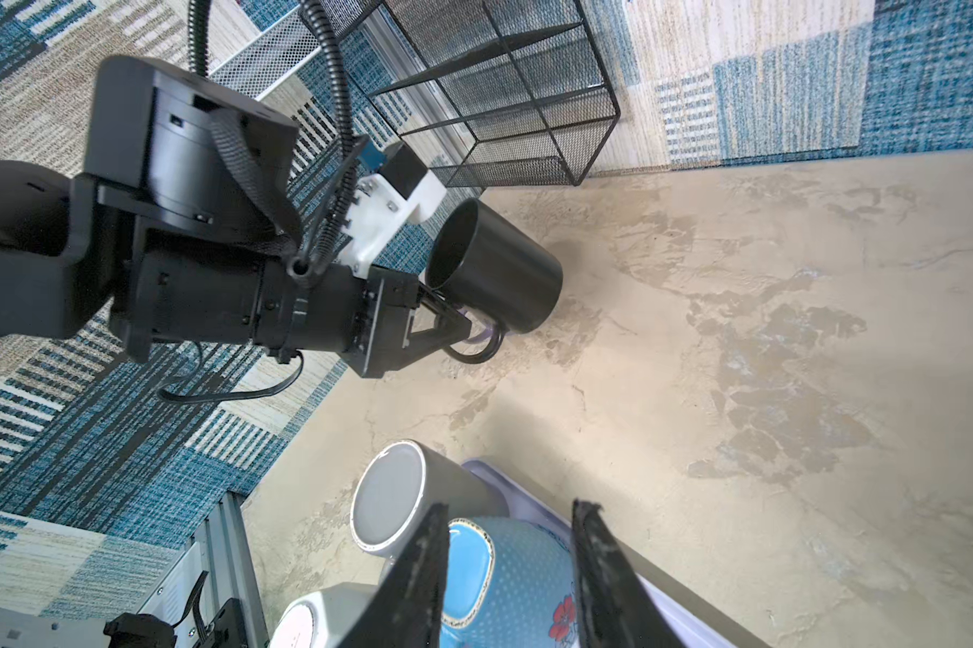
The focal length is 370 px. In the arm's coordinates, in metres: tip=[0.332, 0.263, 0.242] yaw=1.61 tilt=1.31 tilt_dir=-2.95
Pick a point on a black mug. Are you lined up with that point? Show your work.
Black mug: pixel (498, 274)
Going straight down, the gripper lands at: (684, 638)
Gap right in the picture ≈ -0.046 m
Gap up in the picture ≈ 0.206 m
Picture right, in the arm's axes = (cos(yaw), sin(yaw)) = (cos(1.61), sin(1.61)) = (-0.039, 0.999)
Picture up, in the arm's axes = (-sin(yaw), cos(yaw)) = (-0.999, -0.039)
Move = gap right * picture right + gap up * picture up = -0.046 * (-0.039, 0.999) + 0.206 * (-0.999, -0.039) = (-0.204, -0.054) m
Goal = tip + move = (0.332, 0.263) + (-0.204, -0.054) = (0.128, 0.209) m
Distance to move = sqrt((-0.204)^2 + (-0.054)^2) = 0.211 m
Lined up (within 0.02 m)? 0.211 >= 0.02, so no
